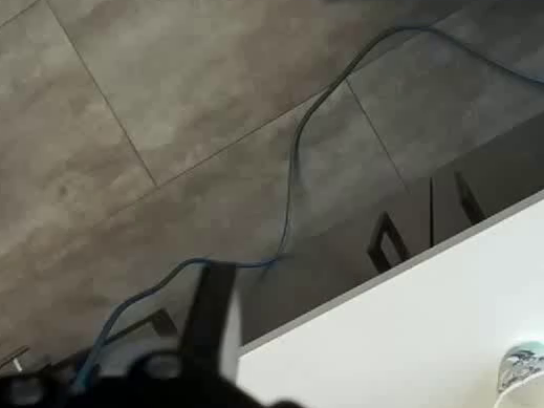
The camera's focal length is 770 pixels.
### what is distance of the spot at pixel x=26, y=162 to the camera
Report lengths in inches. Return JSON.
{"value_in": 67.3}

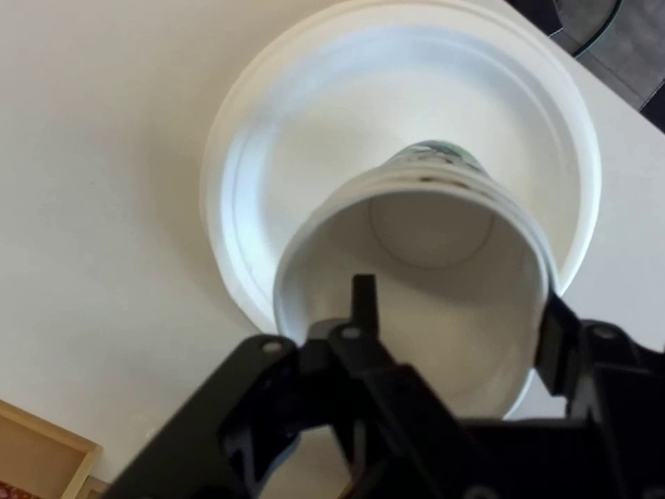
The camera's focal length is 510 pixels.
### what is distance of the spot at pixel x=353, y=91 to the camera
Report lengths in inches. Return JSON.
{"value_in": 11.0}

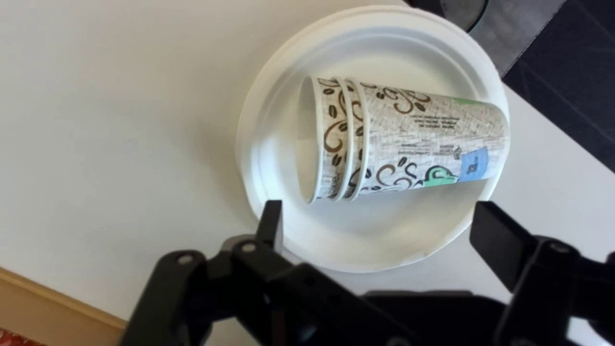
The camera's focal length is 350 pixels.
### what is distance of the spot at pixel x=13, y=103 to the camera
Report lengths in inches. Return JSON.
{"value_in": 10.9}

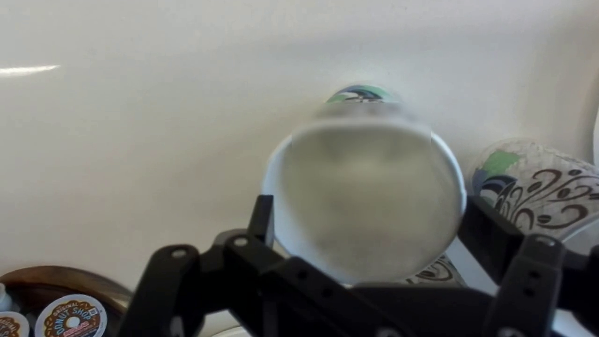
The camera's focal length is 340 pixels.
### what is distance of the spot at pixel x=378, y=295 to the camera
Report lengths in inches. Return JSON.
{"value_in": 3.6}

